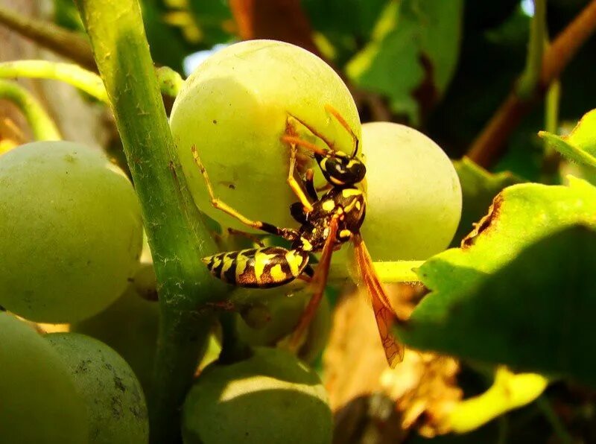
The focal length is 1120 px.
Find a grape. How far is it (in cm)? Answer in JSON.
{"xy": [255, 125], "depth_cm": 8.3}
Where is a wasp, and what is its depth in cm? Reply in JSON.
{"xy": [312, 232], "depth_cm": 9.9}
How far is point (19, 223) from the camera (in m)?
0.085
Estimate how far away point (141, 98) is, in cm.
7.9
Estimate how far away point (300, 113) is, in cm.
8.4
